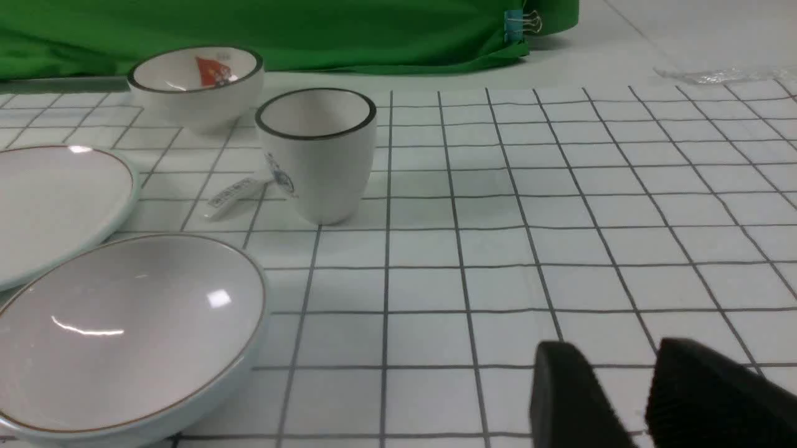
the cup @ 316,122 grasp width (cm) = 6.9
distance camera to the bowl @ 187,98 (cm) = 46.4
